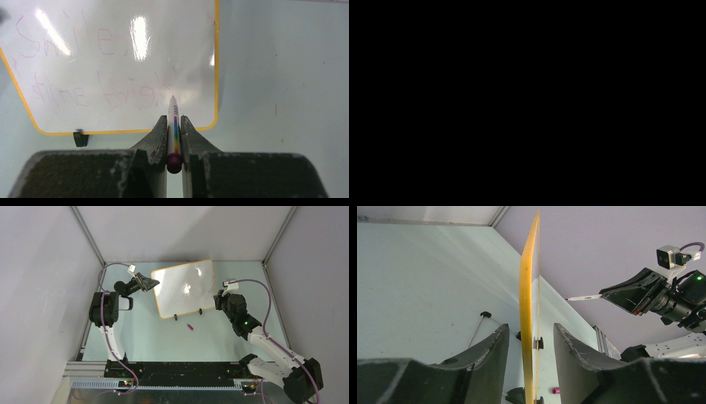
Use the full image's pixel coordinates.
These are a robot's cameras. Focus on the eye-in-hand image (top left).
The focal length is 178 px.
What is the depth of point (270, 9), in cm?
45.4
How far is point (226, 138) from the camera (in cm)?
33.3
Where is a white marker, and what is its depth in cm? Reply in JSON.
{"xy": [173, 119], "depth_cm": 13.3}
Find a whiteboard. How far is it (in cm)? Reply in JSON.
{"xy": [115, 61], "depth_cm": 28.2}
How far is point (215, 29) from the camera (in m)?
0.254
